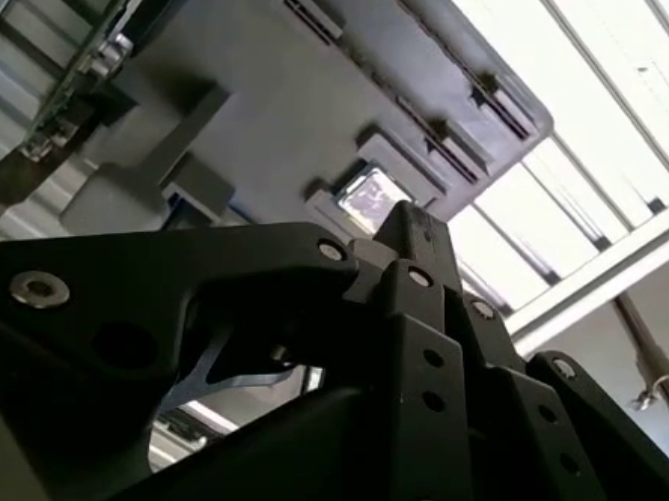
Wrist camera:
Query: Which lies at a shorter distance from the camera: point (113, 21) or point (207, 38)? Format: JSON
Result: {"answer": "point (113, 21)"}
Query: Need to know the nearer one: point (582, 399) or point (555, 277). Format: JSON
Result: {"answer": "point (582, 399)"}
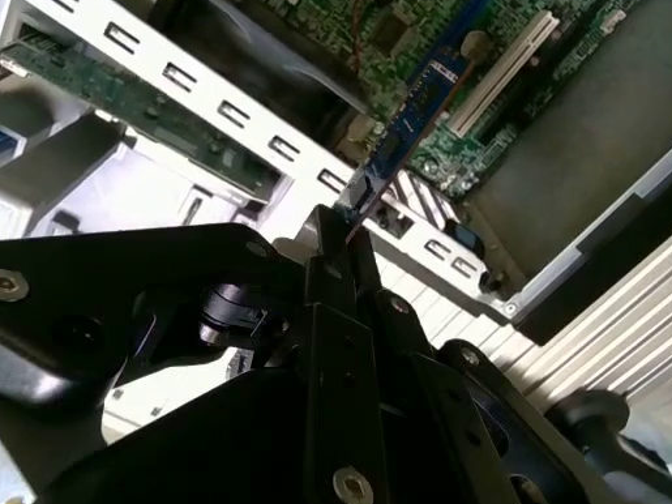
Query: Which lies at a shorter distance from the camera: point (94, 246) or point (115, 41)? Format: JSON
Result: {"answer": "point (94, 246)"}
Query: Need to know the nearer one: point (489, 378) or point (339, 370). Format: JSON
Result: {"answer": "point (339, 370)"}
